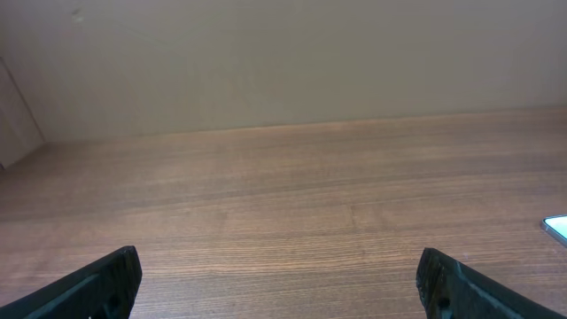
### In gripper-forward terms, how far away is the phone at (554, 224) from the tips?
178 mm

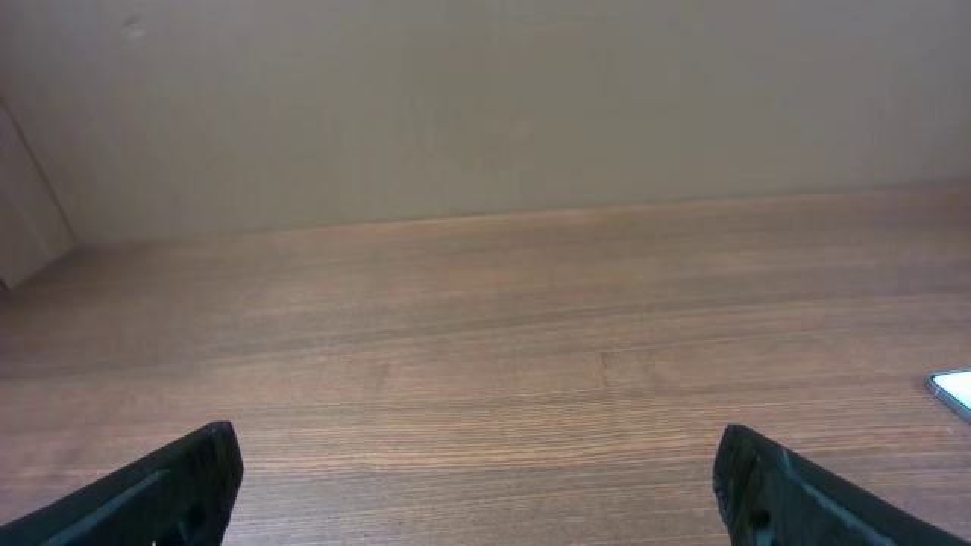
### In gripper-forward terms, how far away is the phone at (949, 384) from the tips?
178 mm

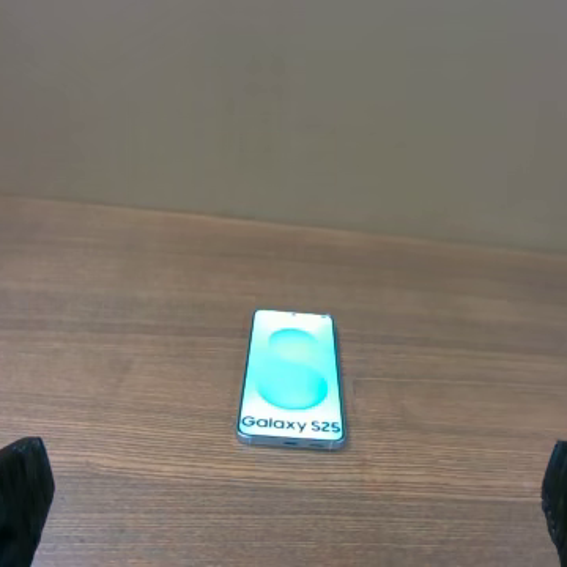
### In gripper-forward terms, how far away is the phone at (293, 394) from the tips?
212 mm

